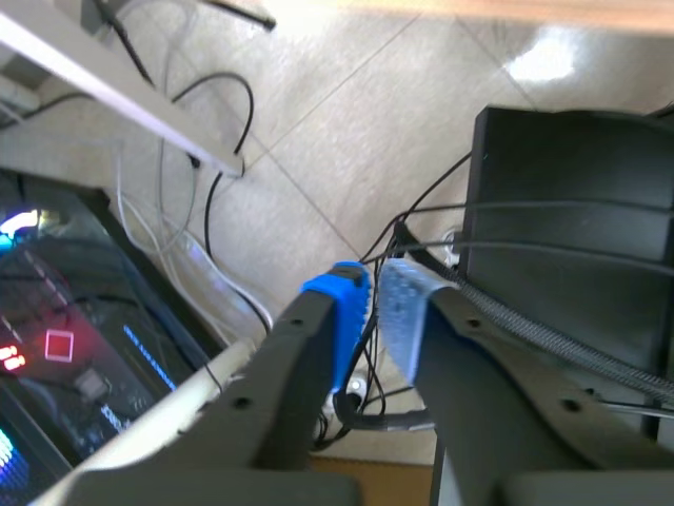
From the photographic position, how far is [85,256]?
73.3 cm

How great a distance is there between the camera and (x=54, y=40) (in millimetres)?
306

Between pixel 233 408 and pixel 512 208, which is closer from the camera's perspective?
pixel 233 408

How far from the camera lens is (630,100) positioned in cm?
76.6

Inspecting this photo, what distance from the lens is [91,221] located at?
2.400ft

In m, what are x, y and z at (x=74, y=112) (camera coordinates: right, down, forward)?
(-0.547, -0.306, 0.842)

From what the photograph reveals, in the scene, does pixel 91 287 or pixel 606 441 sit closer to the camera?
pixel 606 441

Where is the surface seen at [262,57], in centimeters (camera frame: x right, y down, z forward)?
(-15.1, -39.6, 80.1)

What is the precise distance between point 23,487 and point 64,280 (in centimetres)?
31.1

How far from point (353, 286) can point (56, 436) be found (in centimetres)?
72.1

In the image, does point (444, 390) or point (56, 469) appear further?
point (56, 469)

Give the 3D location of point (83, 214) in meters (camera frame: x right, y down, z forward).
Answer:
(-0.457, -0.083, 0.732)

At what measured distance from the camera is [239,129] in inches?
31.95

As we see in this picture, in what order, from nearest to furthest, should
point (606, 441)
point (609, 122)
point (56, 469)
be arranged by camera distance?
point (606, 441) → point (609, 122) → point (56, 469)

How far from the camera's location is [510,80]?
2.544 ft

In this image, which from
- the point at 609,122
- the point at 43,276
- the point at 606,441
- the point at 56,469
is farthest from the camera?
the point at 43,276

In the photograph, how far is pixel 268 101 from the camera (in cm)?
80.5

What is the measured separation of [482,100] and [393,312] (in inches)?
30.72

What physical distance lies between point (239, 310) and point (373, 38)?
0.590 m

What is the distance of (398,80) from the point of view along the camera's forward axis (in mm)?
788

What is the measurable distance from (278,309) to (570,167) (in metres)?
0.616

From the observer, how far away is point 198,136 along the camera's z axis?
1.917 ft

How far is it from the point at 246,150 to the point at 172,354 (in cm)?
40.7
